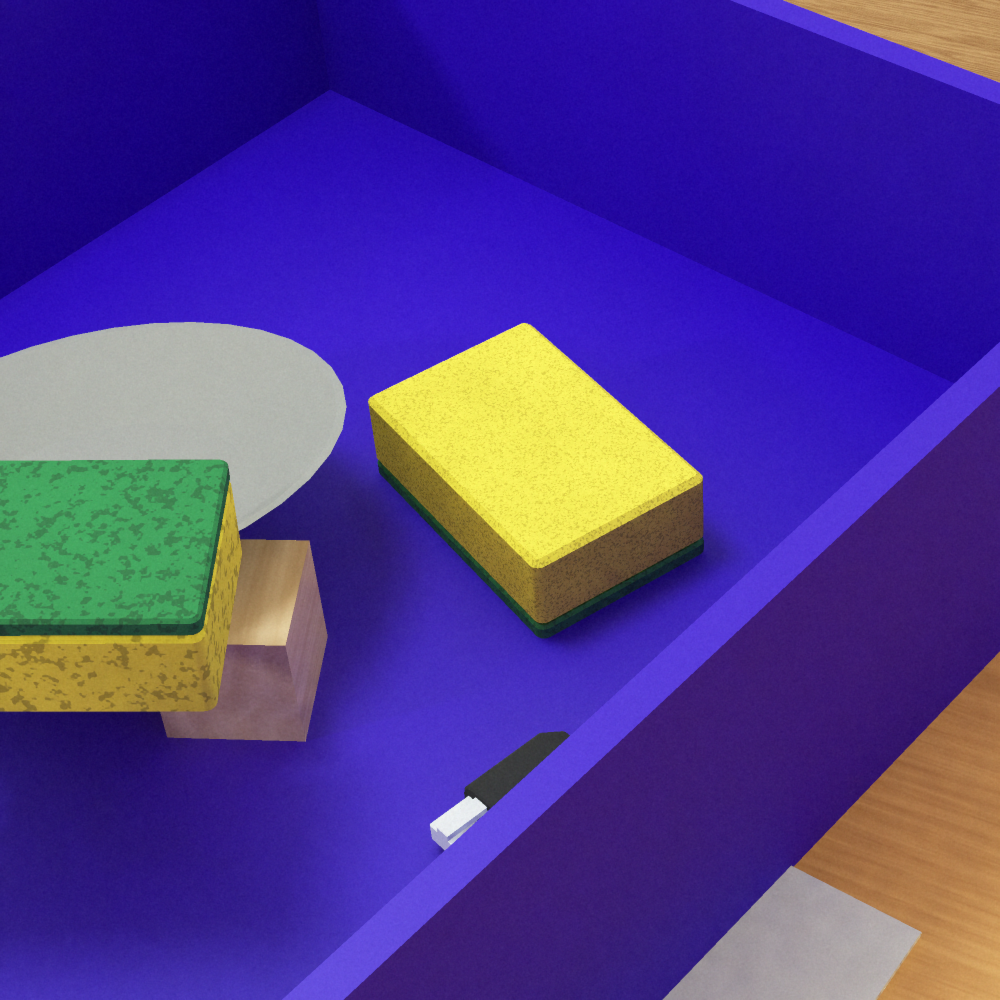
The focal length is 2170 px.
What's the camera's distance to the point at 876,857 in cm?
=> around 61.5 centimetres
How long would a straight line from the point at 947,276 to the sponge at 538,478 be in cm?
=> around 15.9 centimetres
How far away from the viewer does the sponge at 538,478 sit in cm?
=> around 68.3 centimetres
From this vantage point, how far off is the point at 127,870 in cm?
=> around 62.7 centimetres
